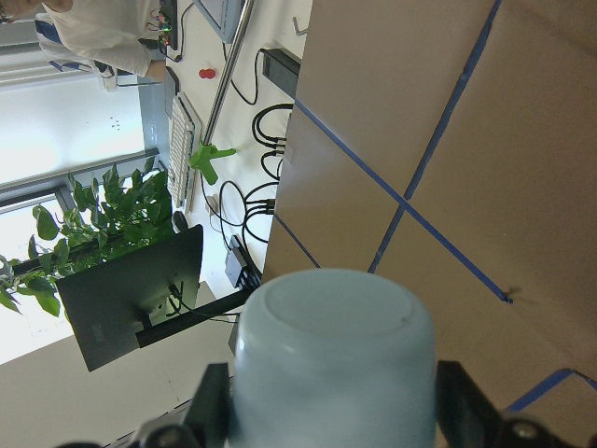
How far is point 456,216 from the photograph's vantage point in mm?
470

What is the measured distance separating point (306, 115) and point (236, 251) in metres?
0.627

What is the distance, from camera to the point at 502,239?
1.418 feet

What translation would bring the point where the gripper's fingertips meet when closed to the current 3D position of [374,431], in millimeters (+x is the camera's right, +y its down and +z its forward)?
(9, 1, -37)

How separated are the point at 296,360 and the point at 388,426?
0.108 ft

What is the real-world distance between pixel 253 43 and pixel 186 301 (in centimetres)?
68.5

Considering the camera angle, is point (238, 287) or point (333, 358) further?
point (238, 287)

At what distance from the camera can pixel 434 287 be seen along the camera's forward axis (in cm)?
53.3

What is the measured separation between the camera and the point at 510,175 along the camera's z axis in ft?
1.322

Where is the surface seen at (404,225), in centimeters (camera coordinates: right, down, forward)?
(12.9, 0.2, 54.0)

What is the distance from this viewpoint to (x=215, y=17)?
0.850m

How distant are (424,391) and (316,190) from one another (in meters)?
0.553

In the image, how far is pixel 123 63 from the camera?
1.466 meters

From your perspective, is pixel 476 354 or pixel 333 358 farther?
pixel 476 354

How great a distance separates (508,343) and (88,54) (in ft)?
4.843

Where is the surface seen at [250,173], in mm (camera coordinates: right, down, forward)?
(-115, -117, 1001)

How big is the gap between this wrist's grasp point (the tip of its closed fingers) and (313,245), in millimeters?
575

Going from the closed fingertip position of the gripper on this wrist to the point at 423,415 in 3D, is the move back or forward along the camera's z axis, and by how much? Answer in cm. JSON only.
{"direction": "back", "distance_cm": 3.0}

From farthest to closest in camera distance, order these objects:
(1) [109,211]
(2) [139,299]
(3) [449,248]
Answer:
(1) [109,211] → (2) [139,299] → (3) [449,248]

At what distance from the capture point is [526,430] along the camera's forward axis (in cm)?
10.4

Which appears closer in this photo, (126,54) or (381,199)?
(381,199)

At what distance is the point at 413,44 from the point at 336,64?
126 mm

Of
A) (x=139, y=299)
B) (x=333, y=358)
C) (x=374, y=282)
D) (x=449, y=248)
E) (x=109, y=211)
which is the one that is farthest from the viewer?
(x=109, y=211)

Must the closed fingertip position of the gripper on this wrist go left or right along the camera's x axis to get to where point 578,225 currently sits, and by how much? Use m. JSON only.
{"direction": "right", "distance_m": 0.224}

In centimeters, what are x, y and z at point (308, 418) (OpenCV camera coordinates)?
(0.2, 5.4, 12.1)

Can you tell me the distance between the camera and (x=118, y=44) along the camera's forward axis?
1413 millimetres

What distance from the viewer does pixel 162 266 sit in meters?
0.991
